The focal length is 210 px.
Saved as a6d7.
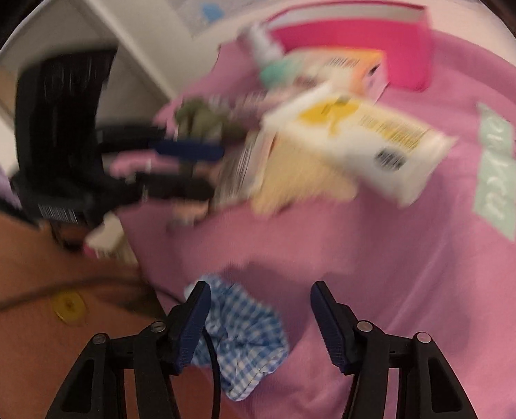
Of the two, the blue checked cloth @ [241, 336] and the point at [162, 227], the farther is the point at [162, 227].
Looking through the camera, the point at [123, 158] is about 44.0 centimetres away.
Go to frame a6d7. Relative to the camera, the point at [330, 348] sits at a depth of 7.3 centimetres.
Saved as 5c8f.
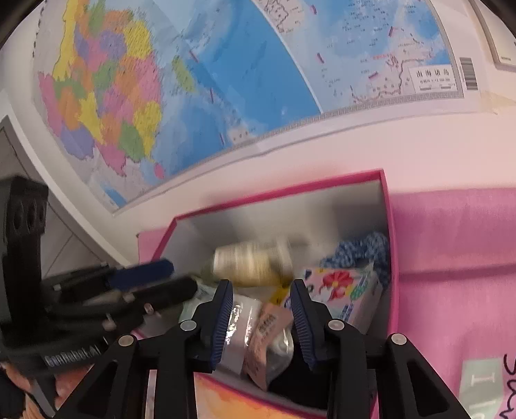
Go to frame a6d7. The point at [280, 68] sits 20.3 centimetres from the camera.
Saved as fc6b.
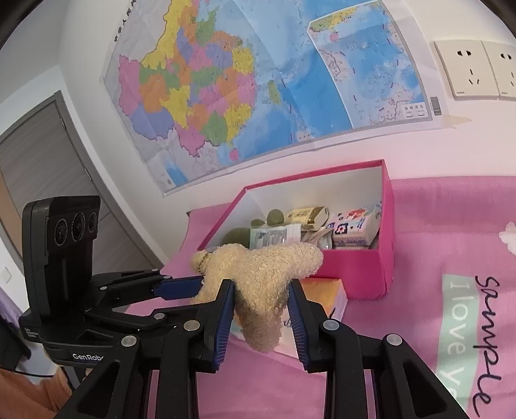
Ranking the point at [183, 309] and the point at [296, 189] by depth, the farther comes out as the point at [296, 189].
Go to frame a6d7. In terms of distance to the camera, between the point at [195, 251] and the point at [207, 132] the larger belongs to the point at [207, 132].
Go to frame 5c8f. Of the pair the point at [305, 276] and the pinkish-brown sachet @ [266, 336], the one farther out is the point at [305, 276].
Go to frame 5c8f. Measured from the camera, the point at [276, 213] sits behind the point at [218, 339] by 15.6 centimetres.
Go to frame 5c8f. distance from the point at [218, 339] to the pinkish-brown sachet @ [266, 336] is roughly 8.5 centimetres
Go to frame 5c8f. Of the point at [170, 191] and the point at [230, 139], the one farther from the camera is the point at [170, 191].
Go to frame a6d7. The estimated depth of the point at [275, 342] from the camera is 9.2 centimetres.
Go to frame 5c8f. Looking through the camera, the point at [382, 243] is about 16.3 centimetres away.
